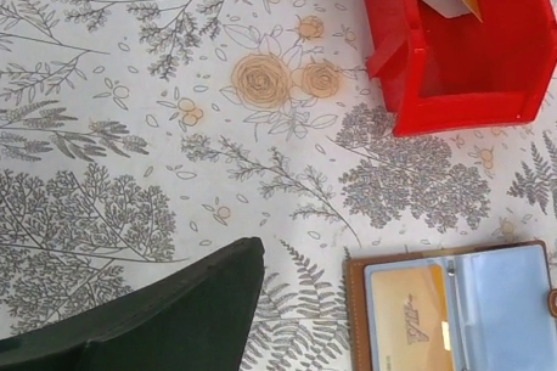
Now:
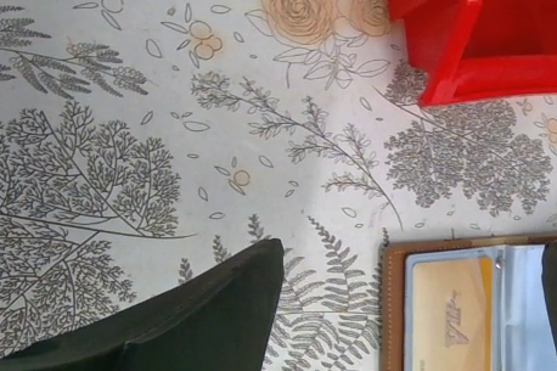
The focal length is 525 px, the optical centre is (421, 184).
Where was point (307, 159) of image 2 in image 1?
[275, 195]
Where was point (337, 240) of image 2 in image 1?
[305, 258]
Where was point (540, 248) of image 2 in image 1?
[484, 254]
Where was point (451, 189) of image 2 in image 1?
[401, 212]
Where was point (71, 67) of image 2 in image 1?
[92, 139]
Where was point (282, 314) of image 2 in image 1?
[263, 321]
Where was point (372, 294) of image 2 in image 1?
[340, 302]
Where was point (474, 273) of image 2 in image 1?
[427, 279]
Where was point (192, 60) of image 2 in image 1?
[181, 126]
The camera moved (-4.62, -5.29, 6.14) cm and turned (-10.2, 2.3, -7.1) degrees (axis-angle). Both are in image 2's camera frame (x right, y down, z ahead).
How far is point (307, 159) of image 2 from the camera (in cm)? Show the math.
Match in image 1: (275, 195)
Lens distortion: small
Without the rotation = (275, 195) rotated by (10.2, -2.3, 7.1) degrees = (255, 81)
Parallax in y = 81 − 159 = -78 px
Pixels from centre = 81 − 184 = -103 px
Depth = (focal length × move down − pixels from centre × move ahead) / parallax = (525 × (-5.29) − (-103) × 6.14) / (-78) = (-2777.25 − (-632.42)) / (-78) = -2144.83 / (-78) = 27.5 cm
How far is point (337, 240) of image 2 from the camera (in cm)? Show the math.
Match in image 1: (305, 258)
Lens distortion: small
Without the rotation = (305, 258) rotated by (10.2, -2.3, 7.1) degrees = (281, 148)
Parallax in y = 148 − 240 = -92 px
Pixels from centre = 148 − 184 = -36 px
Depth = (focal length × move down − pixels from centre × move ahead) / parallax = (525 × (-5.29) − (-36) × 6.14) / (-92) = (-2777.25 − (-221.04)) / (-92) = -2556.21 / (-92) = 27.8 cm
